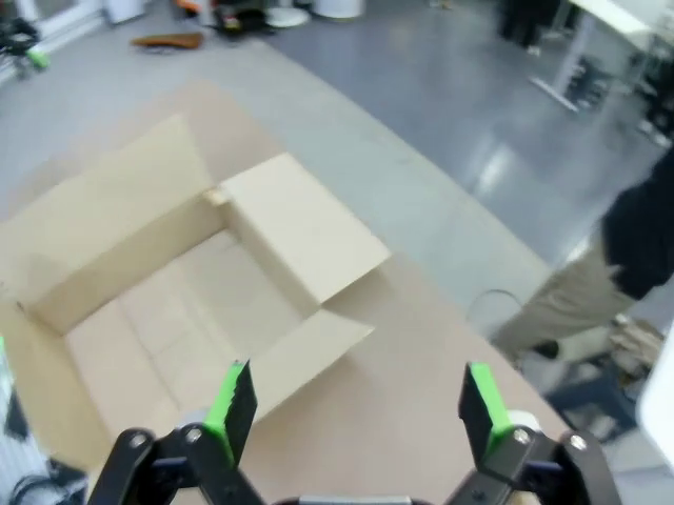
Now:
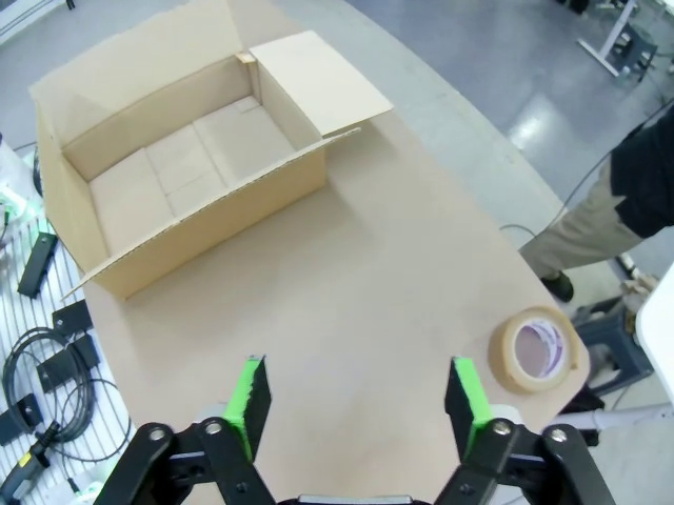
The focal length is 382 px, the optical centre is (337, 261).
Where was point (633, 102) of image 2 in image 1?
[593, 135]
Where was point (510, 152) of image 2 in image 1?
[479, 212]
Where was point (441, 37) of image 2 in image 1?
[399, 95]
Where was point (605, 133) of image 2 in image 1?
[569, 173]
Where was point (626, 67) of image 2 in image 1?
[584, 102]
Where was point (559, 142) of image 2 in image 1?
[526, 192]
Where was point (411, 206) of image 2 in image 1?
[414, 350]
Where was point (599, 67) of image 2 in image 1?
[556, 105]
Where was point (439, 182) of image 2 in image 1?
[439, 316]
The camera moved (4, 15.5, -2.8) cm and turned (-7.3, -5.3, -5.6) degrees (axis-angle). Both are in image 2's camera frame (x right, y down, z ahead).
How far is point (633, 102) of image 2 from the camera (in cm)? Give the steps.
Same point in image 1: (593, 135)
Lens distortion: too large to triangulate
Depth ≈ 211.0 cm
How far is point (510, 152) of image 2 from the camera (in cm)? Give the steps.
Same point in image 1: (479, 212)
Lens distortion: too large to triangulate
Depth ≈ 177.6 cm
